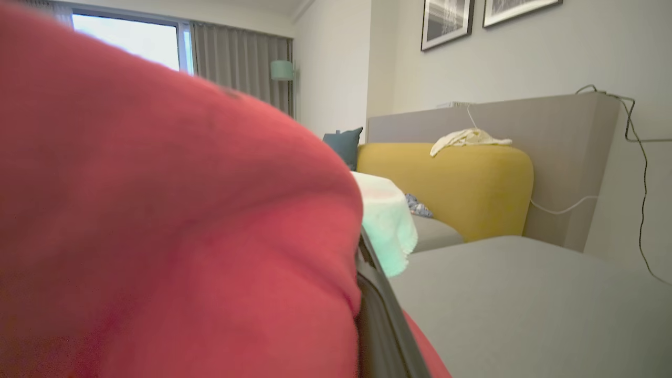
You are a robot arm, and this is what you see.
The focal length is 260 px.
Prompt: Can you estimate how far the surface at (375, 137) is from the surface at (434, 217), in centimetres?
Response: 94.6

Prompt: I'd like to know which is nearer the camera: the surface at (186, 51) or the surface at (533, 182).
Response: surface at (533, 182)

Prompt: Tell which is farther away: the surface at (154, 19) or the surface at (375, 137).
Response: surface at (154, 19)

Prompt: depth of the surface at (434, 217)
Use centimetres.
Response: 115.7

